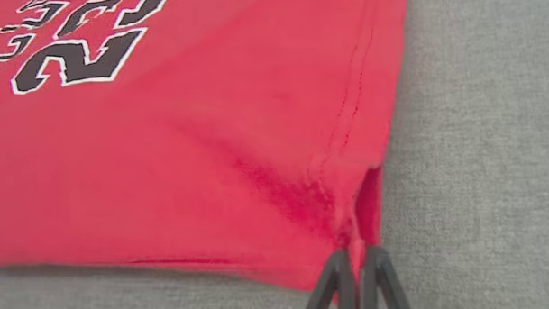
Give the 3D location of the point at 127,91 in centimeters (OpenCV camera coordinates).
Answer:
(-6.6, -2.8, 22.4)

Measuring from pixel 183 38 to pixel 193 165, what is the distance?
3.26 inches

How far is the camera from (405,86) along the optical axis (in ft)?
0.562

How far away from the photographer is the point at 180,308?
0.155 m

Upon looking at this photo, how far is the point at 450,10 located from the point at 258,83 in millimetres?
86

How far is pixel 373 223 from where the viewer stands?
132 mm

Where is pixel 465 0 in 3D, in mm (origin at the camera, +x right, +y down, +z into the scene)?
(81, -65, 187)

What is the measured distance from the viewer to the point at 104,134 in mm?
209

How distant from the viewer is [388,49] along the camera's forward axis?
17.4 cm

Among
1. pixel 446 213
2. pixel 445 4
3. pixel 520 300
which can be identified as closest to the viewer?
pixel 520 300

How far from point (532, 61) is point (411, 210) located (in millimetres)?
74

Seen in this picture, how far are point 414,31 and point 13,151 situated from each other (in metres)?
0.190

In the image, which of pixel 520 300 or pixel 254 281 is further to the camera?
pixel 254 281

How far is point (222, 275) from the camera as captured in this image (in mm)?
156

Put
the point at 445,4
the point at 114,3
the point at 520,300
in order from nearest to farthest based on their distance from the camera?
the point at 520,300
the point at 445,4
the point at 114,3

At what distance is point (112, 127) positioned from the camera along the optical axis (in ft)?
0.688

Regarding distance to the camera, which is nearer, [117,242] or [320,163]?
[320,163]

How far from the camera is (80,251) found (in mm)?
179

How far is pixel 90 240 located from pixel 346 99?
111 millimetres

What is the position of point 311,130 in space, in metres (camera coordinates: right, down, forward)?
(0.013, -0.009, 0.162)

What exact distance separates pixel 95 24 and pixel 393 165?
203 millimetres

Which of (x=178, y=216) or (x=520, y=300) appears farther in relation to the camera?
(x=178, y=216)

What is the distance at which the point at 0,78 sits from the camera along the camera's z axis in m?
0.283
